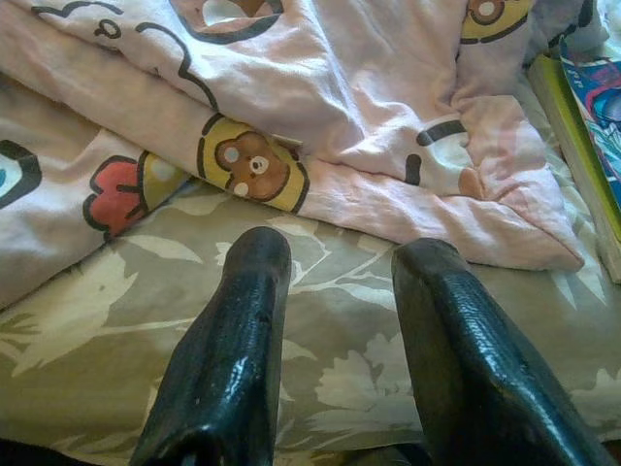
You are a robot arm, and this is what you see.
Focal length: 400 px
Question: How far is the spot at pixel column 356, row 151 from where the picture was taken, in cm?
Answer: 25.2 centimetres.

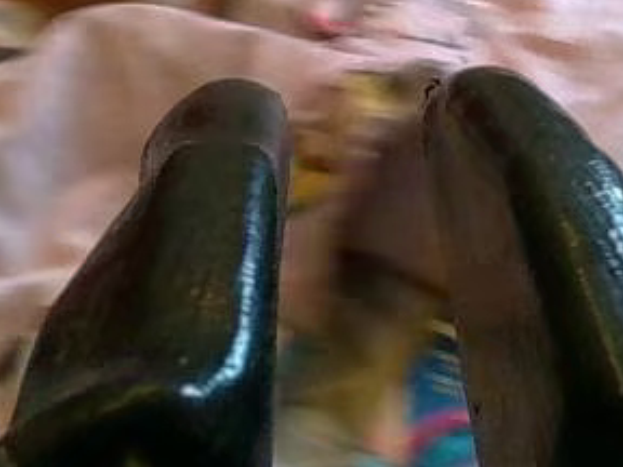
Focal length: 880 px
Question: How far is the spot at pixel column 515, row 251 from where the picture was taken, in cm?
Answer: 7.0 centimetres.

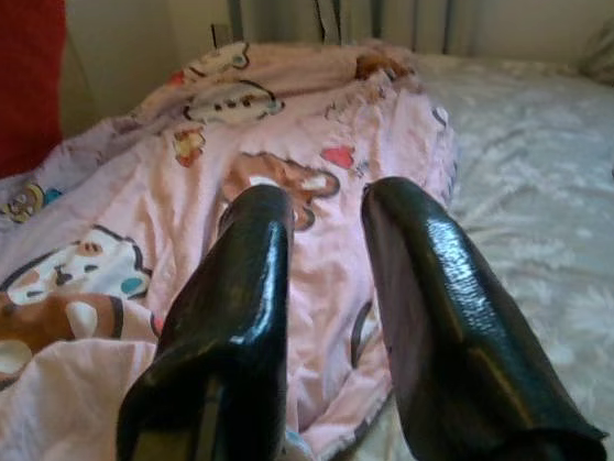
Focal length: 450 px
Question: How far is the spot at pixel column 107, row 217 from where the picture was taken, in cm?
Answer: 64.2 centimetres.

